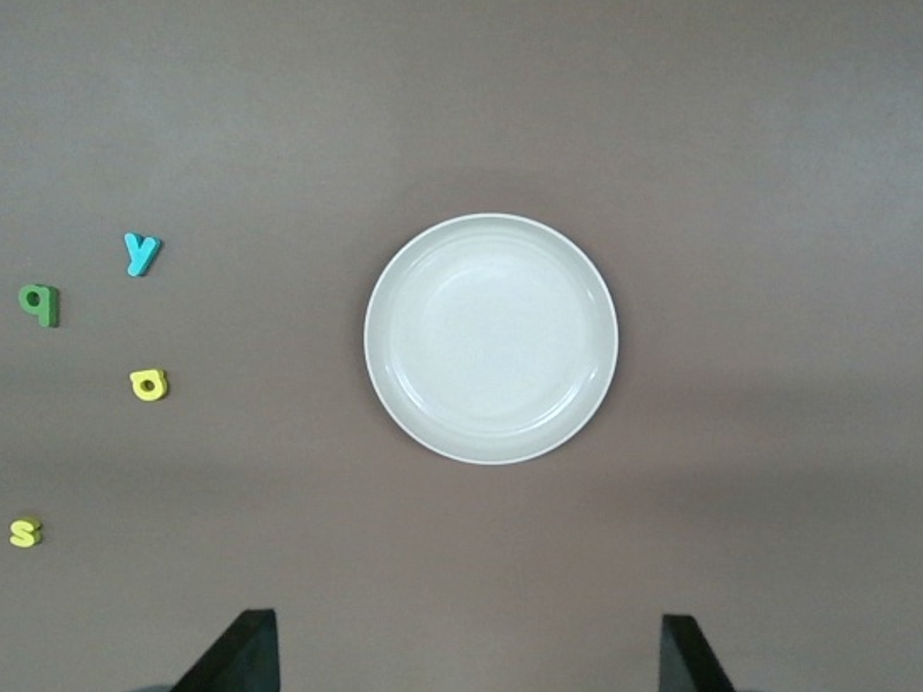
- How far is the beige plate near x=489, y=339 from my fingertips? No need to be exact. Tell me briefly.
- About 38 cm.
